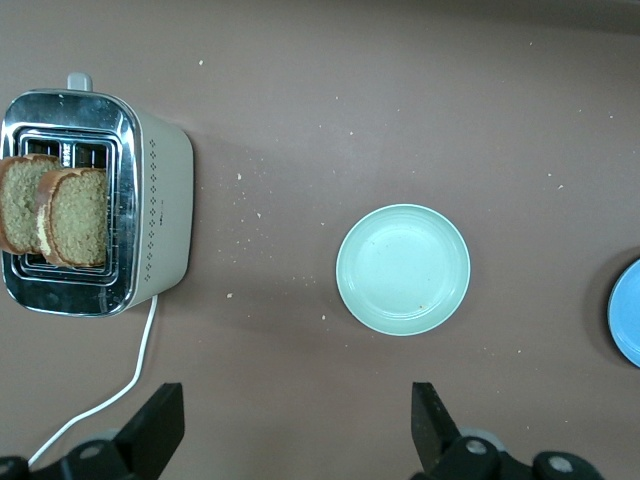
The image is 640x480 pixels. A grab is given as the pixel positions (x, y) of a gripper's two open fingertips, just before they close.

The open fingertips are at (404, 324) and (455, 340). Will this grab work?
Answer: No

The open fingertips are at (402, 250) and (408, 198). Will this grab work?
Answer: Yes

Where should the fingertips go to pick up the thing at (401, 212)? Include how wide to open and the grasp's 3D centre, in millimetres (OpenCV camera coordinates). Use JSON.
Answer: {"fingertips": [[333, 252], [388, 257]], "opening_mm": 85, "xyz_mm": [57, 16, 592]}

